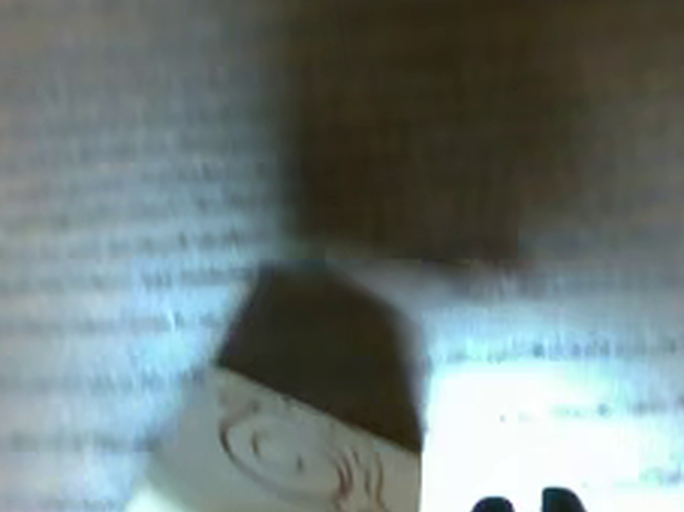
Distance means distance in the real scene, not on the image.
Q1. how far apart the point at <522, 266> and the point at <399, 40>
A1. 3.2 cm.

Q2. Depth of the point at <417, 365> from the viewer?
A2. 12.7 cm.

Q3. Give an estimate of the distance between the point at <305, 504> and the point at <408, 209>.
A3. 3.7 cm.

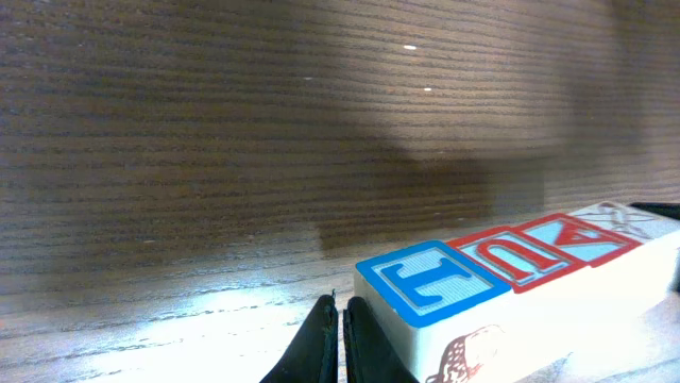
Q4. how far apart the point at <64, 94> and the point at <651, 75>
A4. 28.1 cm.

Q5. Depth of the point at <519, 252> from the viewer?
A5. 9.9 cm.

Q6. Give an estimate of the distance between the point at <134, 367> and the point at <519, 252>.
A6. 12.4 cm.

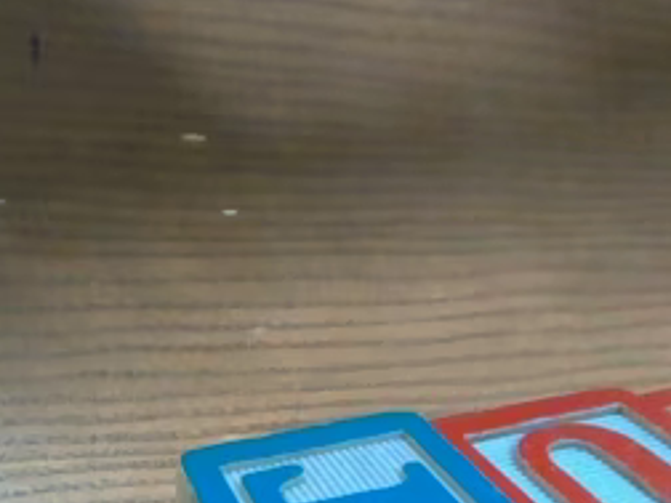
Q7. how far apart the point at <73, 296> and the point at <171, 179>
A7. 3.2 cm.

Q8. Depth of the point at <73, 296> from the viewer?
A8. 16.6 cm.

Q9. Give an estimate of the distance between the point at <499, 389> and the point at <206, 254>.
A9. 9.0 cm.

